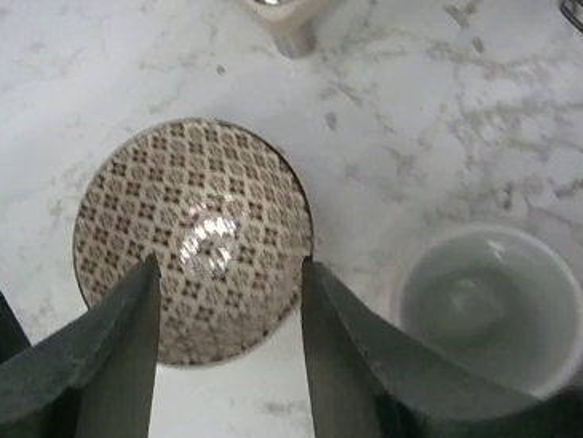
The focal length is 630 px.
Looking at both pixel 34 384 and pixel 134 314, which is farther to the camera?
pixel 134 314

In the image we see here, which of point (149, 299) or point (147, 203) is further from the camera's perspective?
point (147, 203)

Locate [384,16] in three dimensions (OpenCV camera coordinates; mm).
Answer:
(53, -117, 361)

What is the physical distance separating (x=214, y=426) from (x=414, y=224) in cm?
14.9

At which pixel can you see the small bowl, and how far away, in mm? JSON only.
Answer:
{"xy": [194, 227], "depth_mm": 304}

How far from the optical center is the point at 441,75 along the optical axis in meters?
0.349

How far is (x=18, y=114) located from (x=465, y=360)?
0.984 feet

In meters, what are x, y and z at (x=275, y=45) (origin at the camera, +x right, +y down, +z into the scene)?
(-0.010, -0.103, 0.366)

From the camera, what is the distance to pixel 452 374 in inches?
3.41

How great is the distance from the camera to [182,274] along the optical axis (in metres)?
0.301

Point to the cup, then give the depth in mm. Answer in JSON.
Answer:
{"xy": [489, 307], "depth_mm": 319}

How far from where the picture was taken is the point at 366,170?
1.131ft

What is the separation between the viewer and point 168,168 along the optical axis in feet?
1.000

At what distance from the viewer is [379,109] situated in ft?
1.150

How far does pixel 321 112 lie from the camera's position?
35.5 cm

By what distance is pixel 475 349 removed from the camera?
0.306 metres

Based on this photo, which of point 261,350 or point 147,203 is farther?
point 261,350

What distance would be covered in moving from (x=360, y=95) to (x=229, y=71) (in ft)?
0.260

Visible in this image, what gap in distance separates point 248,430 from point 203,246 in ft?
0.334
